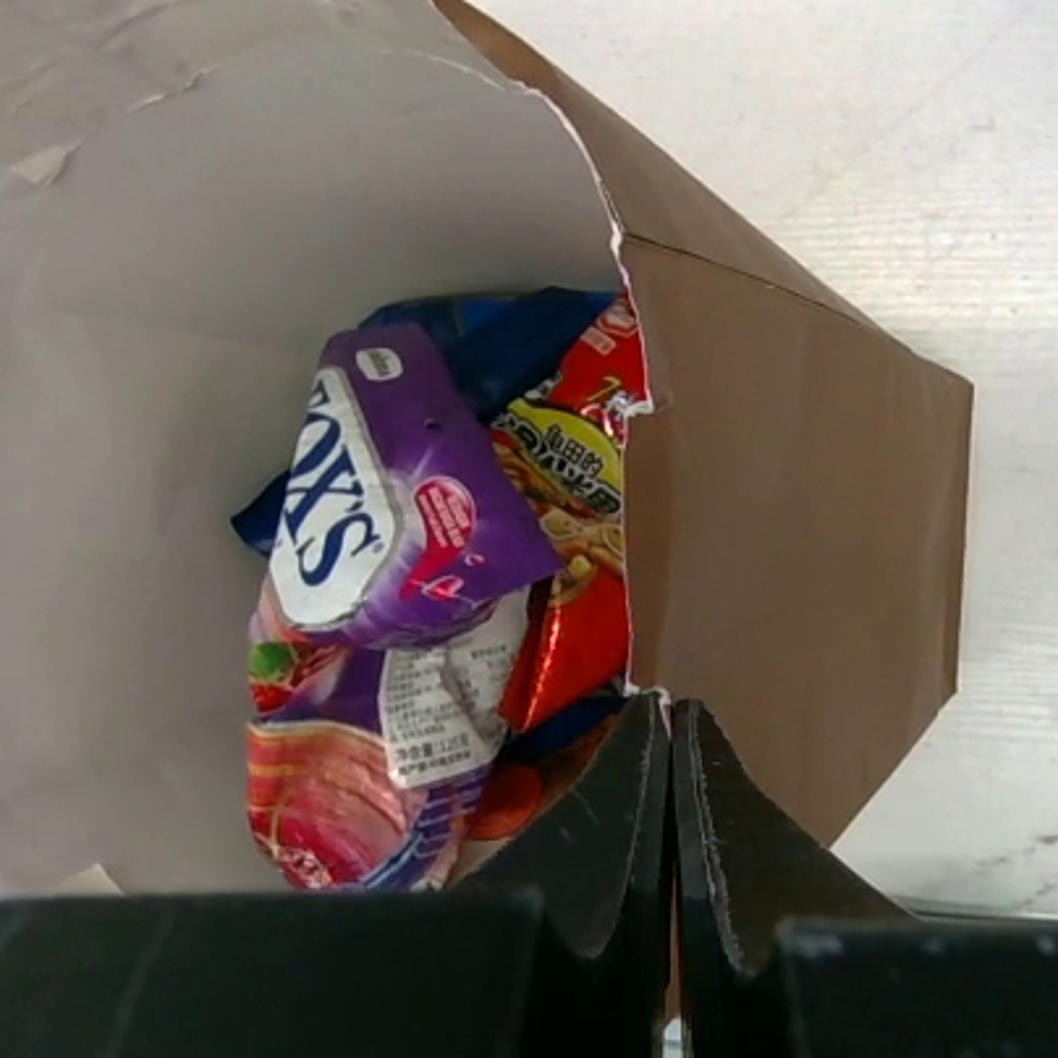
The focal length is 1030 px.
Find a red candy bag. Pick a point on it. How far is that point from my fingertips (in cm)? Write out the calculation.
Where the fingertips would meet: at (671, 719), depth ~ 14.9 cm
Red candy bag: at (559, 433), depth ~ 26.6 cm
Ahead = object depth - fingertip depth = 26.6 - 14.9 = 11.7 cm
Right of the fingertips ~ -3.0 cm
Down from the fingertips ~ -6.0 cm
Straight-line distance = sqrt(ahead**2 + right**2 + down**2) = sqrt(11.7**2 + (-3.0)**2 + (-6.0)**2) = 13.5 cm
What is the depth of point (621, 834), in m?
0.095
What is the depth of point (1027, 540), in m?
0.388
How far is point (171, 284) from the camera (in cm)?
24.4
